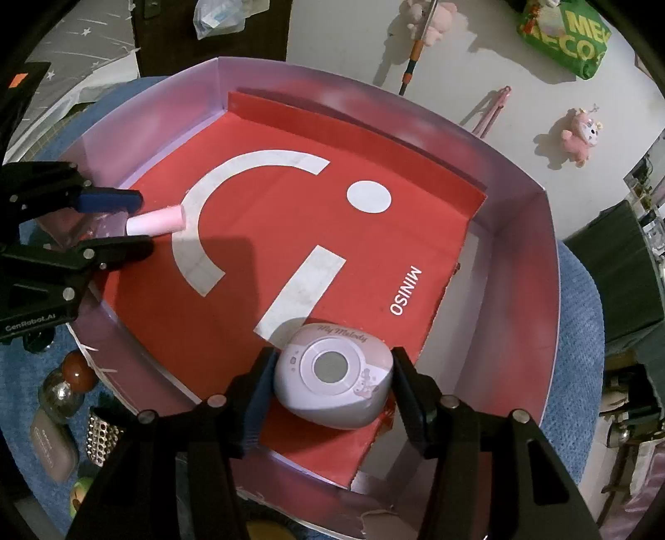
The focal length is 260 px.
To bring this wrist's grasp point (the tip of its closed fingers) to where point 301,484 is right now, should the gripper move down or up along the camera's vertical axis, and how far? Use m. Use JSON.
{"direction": "down", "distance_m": 0.054}

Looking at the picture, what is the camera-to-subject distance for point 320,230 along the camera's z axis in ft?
0.525

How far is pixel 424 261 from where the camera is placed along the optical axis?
157 mm

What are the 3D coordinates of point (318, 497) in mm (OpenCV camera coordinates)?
(-7, 94, 86)

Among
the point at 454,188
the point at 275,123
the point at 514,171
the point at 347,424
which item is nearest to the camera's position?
the point at 347,424

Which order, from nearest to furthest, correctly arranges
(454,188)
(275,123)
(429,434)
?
(429,434), (454,188), (275,123)

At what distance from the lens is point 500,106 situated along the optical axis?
660mm

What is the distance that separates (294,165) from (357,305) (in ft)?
0.392

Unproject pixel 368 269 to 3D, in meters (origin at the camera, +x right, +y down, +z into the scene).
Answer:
(0.021, -0.011, 0.152)

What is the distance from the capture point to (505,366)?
99 mm

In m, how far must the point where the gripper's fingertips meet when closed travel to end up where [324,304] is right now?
0.030

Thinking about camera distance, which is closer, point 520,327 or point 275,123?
point 520,327

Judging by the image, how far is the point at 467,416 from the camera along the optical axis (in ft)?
0.210

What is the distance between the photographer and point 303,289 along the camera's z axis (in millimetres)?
142

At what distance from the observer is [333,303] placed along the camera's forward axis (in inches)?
5.54

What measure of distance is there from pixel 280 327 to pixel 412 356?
0.074m

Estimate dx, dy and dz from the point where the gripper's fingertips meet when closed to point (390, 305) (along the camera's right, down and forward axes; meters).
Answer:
(0.032, -0.026, 0.014)

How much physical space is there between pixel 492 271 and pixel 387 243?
0.274ft

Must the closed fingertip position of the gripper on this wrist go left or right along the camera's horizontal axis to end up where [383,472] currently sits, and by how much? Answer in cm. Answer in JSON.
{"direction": "right", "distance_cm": 2.5}

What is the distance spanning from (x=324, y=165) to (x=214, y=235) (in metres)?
0.099

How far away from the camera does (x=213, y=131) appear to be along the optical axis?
0.624 ft

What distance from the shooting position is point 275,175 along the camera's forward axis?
17.5cm

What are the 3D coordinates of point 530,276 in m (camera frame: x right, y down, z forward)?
(0.111, -0.007, 0.113)

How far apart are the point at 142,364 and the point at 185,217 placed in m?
0.101

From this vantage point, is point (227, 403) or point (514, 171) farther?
point (514, 171)

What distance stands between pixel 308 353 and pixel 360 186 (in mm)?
130
